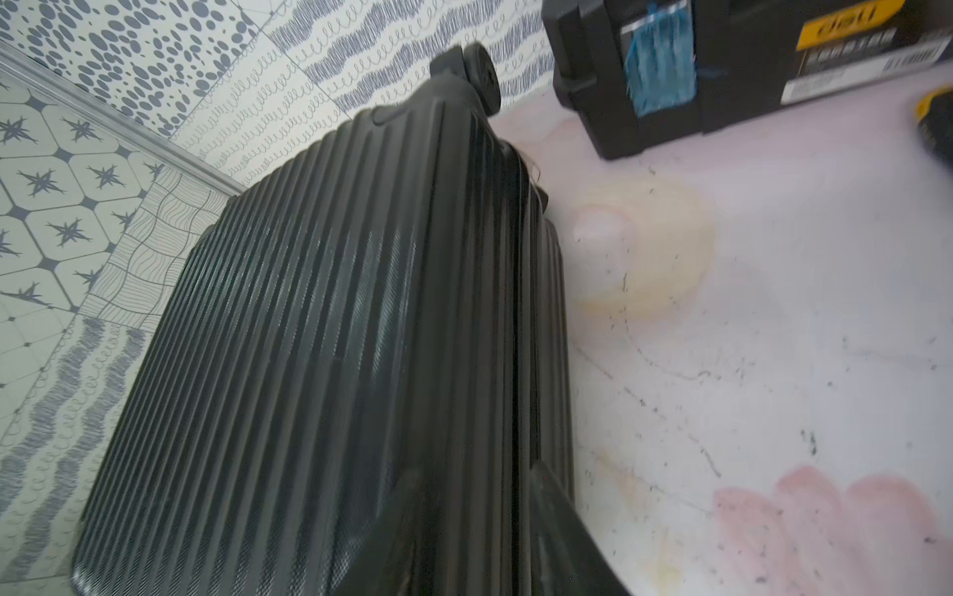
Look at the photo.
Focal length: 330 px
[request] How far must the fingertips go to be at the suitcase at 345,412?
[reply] 2.1 in
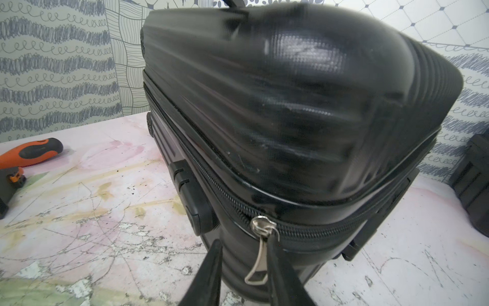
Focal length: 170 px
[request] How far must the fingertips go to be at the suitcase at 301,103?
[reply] 3.0 in
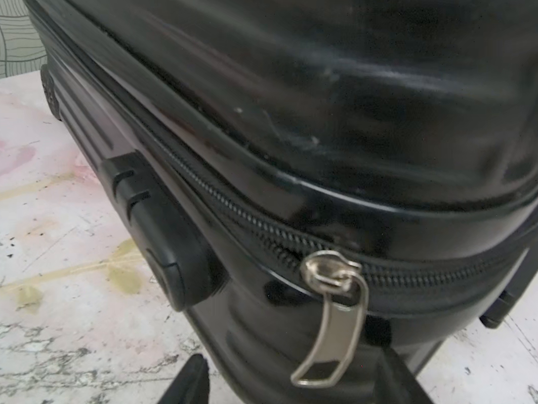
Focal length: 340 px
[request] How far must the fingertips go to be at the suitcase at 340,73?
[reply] 3.0 in
